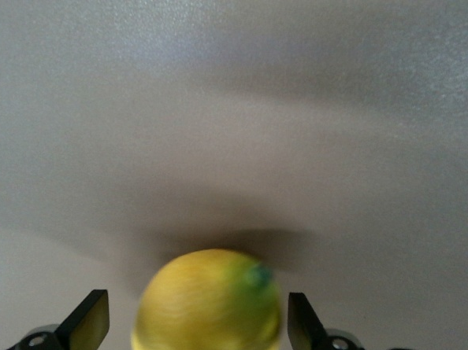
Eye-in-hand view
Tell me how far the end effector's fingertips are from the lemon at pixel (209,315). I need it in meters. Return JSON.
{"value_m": 0.046}

